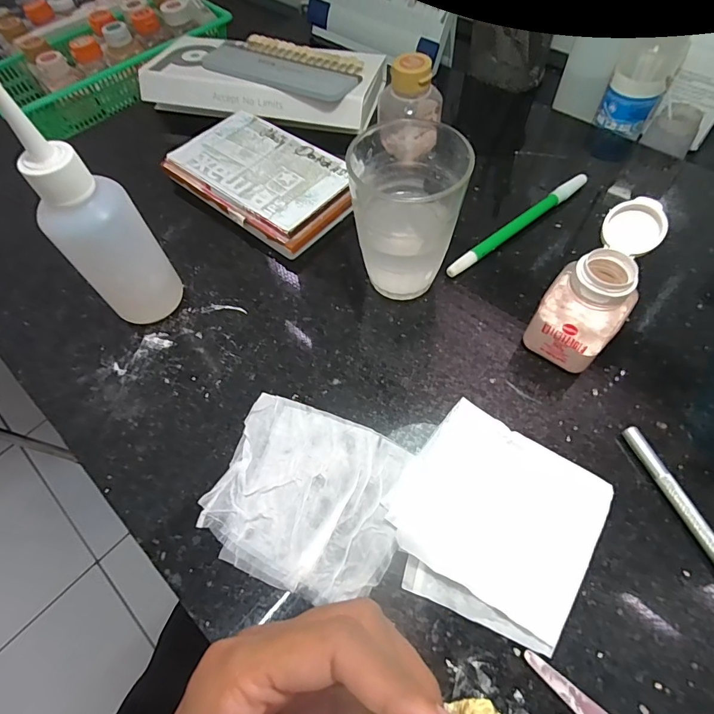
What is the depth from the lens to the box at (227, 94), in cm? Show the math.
Opposite edges: (140, 67), (379, 96)
Physical size parallel to the image plane ~ 22.1 cm
Size in the image = sqrt((379 - 140)**2 + (96 - 67)**2) = 241 px
Focal length ~ 430 px
Depth = focal length * physical size / size in the image = 430 * 22.1 / 241 = 39.4 cm
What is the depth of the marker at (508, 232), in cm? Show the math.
Opposite edges: (446, 276), (586, 175)
Physical size parallel to the image plane ~ 12.8 cm
Size in the image = sqrt((586 - 446)**2 + (276 - 175)**2) = 173 px
Depth = focal length * physical size / size in the image = 430 * 12.8 / 173 = 31.8 cm
